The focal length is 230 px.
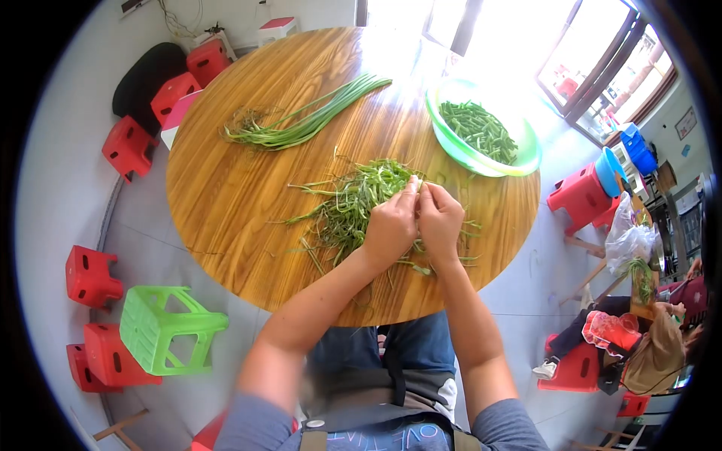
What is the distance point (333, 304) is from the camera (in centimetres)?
29.9

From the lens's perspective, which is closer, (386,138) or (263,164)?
(263,164)

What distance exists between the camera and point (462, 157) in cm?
42.7

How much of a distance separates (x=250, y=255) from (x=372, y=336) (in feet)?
1.177

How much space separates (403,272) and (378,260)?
0.331 feet

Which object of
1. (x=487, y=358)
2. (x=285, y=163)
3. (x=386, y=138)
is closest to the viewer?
(x=487, y=358)

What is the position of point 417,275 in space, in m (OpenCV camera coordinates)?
(0.084, 0.073, 0.379)

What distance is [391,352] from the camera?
521mm

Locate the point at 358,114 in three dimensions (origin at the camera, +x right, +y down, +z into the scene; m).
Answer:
(-0.021, -0.273, 0.487)

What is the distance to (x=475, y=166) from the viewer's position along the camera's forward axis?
41.9cm

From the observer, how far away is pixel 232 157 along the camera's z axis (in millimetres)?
421

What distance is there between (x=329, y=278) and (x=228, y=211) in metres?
0.258

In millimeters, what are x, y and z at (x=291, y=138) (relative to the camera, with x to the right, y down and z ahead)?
(-159, -197, 439)

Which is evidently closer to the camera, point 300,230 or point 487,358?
point 487,358

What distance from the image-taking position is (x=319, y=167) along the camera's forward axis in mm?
430

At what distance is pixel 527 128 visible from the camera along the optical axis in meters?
0.431

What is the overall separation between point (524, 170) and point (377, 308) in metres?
0.389

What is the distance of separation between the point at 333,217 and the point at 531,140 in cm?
49.6

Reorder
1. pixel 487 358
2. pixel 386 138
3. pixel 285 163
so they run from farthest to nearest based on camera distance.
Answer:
1. pixel 386 138
2. pixel 285 163
3. pixel 487 358

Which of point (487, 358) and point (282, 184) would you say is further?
point (282, 184)

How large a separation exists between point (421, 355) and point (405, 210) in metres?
0.391

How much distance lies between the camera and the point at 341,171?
1.412 ft

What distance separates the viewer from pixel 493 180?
0.463 meters
